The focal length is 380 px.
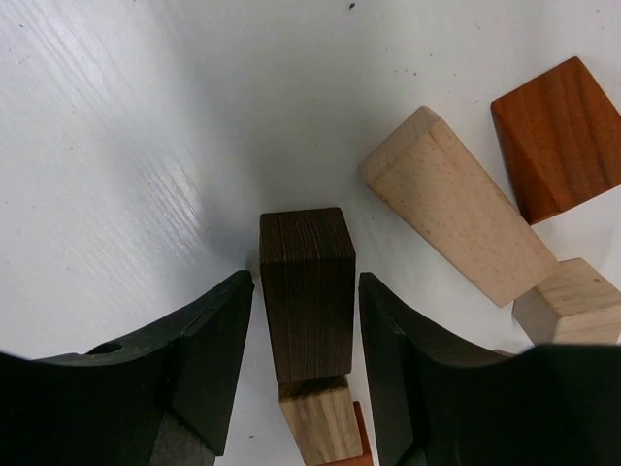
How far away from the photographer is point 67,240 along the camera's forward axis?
0.134 meters

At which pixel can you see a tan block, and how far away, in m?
(319, 421), 0.167 m

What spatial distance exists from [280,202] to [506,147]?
8.0 centimetres

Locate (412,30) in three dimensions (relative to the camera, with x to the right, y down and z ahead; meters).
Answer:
(0.027, -0.057, 0.108)

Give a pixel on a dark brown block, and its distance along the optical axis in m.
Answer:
[306,286], 0.122 m

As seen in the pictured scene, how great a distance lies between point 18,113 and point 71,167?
0.019 meters

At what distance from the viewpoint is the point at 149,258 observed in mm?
142

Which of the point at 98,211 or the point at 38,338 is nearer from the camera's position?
the point at 98,211

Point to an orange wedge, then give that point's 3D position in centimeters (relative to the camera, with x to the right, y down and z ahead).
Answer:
[558, 136], at (7.4, -2.9, 11.7)

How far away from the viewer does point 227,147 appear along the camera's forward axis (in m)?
0.122

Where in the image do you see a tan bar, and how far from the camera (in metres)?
(454,218), 0.130 metres

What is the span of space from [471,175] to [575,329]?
0.276 feet

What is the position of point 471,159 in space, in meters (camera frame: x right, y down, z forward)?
(0.047, -0.022, 0.118)

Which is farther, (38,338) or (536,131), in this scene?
(38,338)

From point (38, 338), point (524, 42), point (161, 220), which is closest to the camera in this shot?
point (524, 42)

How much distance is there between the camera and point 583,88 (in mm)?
115

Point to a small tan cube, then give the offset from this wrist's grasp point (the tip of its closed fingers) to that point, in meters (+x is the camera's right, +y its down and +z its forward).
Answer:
(572, 301), offset (0.108, 0.009, 0.002)

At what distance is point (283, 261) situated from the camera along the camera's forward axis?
0.116 m

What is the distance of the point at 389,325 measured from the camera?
0.089m

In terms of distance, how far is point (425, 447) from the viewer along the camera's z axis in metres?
0.063

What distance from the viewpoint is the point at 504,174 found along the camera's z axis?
5.50 inches

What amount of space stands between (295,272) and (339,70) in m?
0.062
